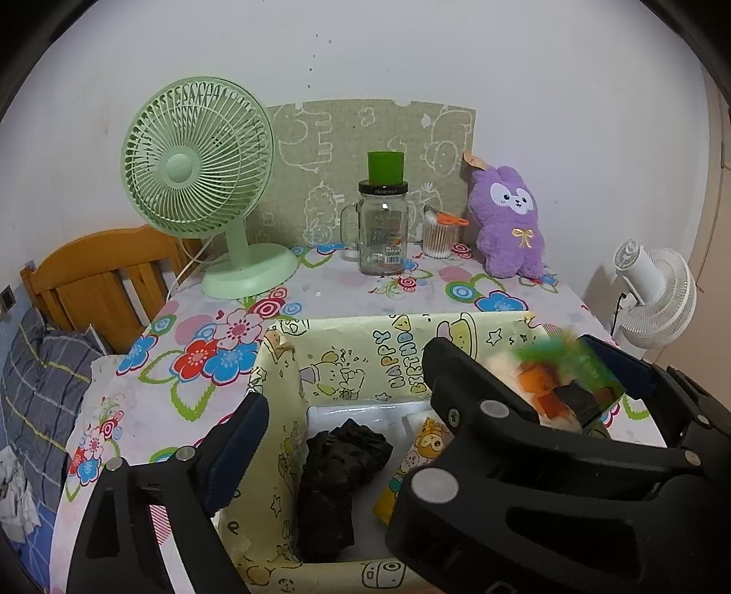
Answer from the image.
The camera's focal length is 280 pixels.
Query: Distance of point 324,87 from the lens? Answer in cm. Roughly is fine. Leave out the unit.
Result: 36
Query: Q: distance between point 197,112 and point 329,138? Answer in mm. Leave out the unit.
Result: 269
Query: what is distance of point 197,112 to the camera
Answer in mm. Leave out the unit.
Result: 198
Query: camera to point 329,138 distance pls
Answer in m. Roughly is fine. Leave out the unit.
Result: 0.42
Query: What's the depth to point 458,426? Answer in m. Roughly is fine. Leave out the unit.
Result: 0.07
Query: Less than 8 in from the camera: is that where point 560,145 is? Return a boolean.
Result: false
